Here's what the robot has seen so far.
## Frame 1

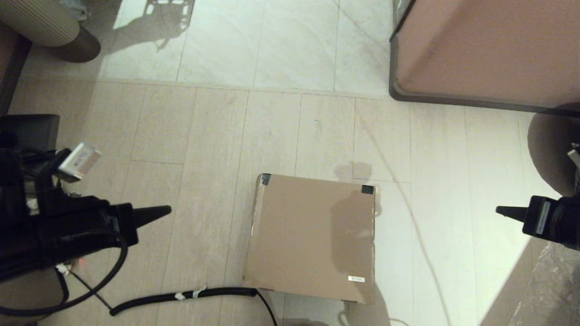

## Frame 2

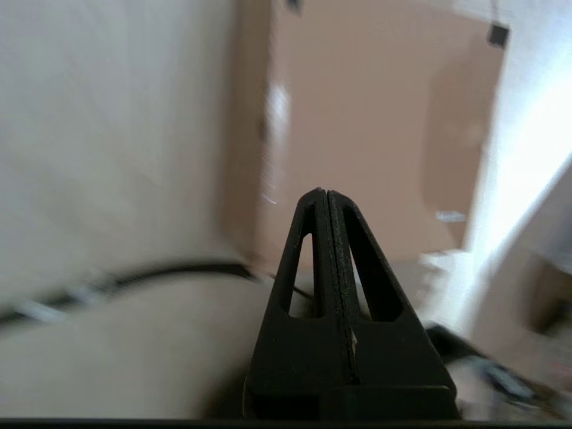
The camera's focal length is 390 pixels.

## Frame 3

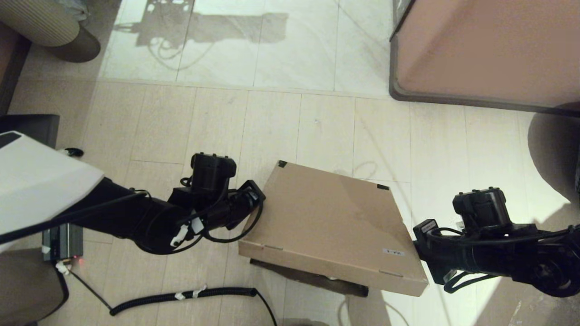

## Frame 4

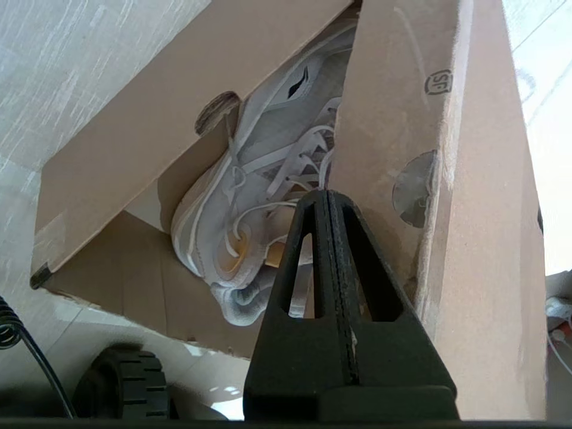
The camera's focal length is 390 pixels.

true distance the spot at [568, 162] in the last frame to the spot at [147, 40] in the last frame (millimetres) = 573
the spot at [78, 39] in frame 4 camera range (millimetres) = 246
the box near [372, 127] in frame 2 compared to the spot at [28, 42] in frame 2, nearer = spot at [28, 42] in frame 2
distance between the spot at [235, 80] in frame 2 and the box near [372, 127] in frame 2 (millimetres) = 170
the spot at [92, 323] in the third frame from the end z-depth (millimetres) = 486
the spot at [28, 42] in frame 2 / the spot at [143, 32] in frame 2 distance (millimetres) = 102
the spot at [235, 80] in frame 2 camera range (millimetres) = 446
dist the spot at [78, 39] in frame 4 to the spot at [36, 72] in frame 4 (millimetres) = 35
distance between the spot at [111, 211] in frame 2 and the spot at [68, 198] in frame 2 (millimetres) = 46
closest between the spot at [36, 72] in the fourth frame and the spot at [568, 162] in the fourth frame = spot at [36, 72] in the fourth frame
